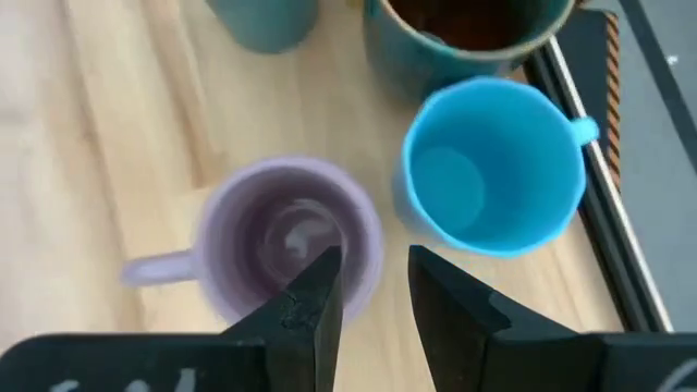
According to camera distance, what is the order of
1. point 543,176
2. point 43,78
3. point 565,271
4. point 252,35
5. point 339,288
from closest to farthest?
point 339,288
point 543,176
point 252,35
point 565,271
point 43,78

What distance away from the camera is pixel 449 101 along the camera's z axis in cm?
17.9

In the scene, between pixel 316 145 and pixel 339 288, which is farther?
pixel 316 145

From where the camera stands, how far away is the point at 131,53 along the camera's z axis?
315 mm

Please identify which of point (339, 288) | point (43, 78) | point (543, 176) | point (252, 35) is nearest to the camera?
point (339, 288)

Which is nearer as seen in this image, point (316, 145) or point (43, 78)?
point (316, 145)

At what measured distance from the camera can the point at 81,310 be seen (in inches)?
11.39

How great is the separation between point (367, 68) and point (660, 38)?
1528 mm

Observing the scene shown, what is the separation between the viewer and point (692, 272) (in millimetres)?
1089

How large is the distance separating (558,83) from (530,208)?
0.513 ft

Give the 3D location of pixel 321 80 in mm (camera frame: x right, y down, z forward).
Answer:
(-18, -91, 272)

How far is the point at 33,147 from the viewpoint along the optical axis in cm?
30.4

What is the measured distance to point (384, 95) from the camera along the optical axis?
0.272 meters

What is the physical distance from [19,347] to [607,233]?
346 mm

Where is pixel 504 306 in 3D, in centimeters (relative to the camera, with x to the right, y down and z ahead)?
(3.0, 2.1, 6.7)

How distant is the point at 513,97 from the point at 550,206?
5.9cm

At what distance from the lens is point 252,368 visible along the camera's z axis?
0.035m

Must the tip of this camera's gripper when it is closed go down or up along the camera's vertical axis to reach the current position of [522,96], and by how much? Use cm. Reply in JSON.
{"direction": "up", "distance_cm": 7.0}

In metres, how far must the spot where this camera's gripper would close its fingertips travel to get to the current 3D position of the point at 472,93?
0.113

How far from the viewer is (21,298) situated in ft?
0.947

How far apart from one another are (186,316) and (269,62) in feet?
0.712

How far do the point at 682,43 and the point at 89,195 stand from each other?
177.4cm

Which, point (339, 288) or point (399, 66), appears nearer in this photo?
point (339, 288)

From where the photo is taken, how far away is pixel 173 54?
315 mm

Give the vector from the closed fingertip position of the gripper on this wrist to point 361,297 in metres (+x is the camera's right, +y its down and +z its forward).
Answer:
(-0.004, 0.022, 0.035)

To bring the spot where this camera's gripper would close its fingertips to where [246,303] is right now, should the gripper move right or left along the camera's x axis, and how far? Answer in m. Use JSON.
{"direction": "left", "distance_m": 0.053}

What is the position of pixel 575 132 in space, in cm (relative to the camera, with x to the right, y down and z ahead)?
(11.6, -3.3, 17.6)
